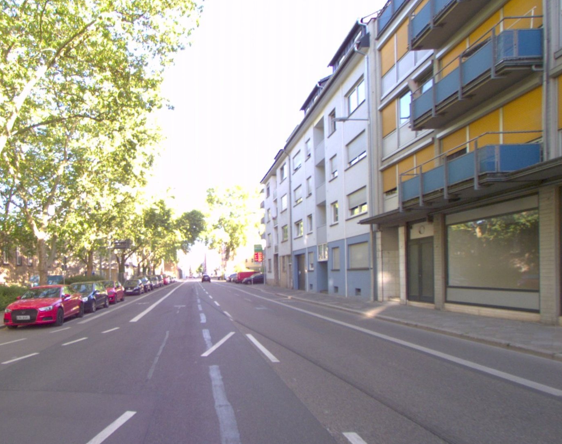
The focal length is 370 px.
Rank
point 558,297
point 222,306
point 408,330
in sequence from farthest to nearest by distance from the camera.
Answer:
point 222,306, point 408,330, point 558,297

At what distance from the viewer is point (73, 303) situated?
1219 cm

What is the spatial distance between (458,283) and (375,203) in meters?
5.89

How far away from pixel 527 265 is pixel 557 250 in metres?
4.78

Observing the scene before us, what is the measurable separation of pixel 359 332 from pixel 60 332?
910cm

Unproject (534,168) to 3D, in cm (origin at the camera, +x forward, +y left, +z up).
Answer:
(1116, -586, 113)

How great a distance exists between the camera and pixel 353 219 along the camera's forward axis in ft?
70.9

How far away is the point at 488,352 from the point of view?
883 cm

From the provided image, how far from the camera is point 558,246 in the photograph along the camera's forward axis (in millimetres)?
10772

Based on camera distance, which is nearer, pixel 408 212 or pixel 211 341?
pixel 211 341

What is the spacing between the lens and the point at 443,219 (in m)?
14.8

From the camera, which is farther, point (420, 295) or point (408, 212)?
point (420, 295)

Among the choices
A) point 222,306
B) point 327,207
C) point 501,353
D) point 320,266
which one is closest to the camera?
point 501,353

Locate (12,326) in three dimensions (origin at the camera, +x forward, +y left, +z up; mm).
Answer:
(9597, 8319, -3172)

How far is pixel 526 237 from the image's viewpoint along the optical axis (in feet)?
50.2

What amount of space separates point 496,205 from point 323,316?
6.36 meters

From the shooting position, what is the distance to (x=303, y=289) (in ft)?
104

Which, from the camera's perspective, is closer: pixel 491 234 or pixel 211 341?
pixel 211 341

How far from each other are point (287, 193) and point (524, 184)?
2575cm

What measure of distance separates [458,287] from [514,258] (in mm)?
2163

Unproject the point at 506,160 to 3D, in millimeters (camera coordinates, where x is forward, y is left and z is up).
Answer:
(11010, -5178, 1343)

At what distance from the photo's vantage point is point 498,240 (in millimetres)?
15073

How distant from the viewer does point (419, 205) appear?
44.2ft
